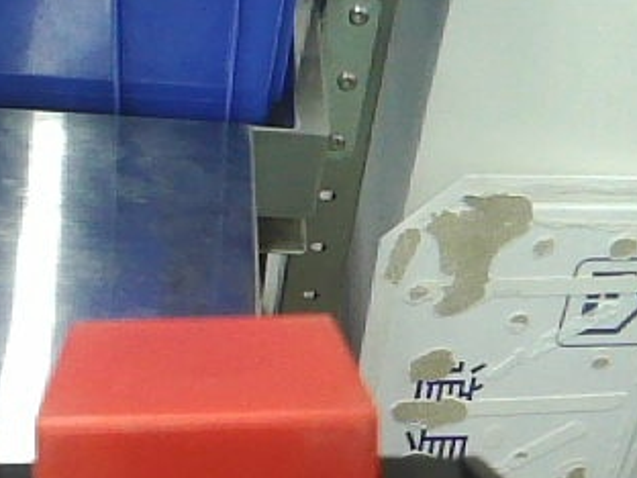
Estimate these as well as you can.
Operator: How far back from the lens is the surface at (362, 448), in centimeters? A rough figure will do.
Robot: Approximately 10 centimeters.
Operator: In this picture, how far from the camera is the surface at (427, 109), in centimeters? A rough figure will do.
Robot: That's 85 centimeters.
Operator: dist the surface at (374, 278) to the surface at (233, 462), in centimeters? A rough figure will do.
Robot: It comes to 82 centimeters.
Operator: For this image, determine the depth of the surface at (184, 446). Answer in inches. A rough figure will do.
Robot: Depth: 4 inches.
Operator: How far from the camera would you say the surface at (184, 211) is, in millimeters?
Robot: About 500 millimeters.
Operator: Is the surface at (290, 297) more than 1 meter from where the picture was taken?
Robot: no
